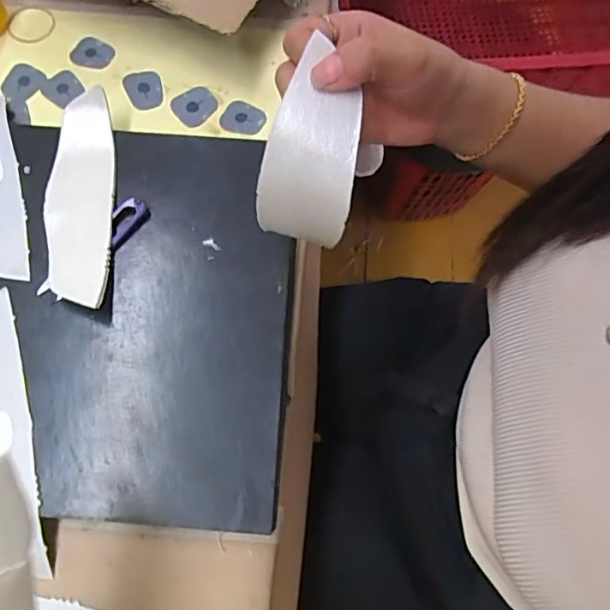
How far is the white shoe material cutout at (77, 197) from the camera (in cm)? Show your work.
Edges: (89, 88), (75, 305)
True size: about 16.7 cm
Apparent size = sqrt((89 - 75)^2 + (305 - 88)^2) = 217 px
Focal length: about 550 px
Distance = focal length * true size / apparent size = 550 * 16.7 / 217 = 42.3 cm
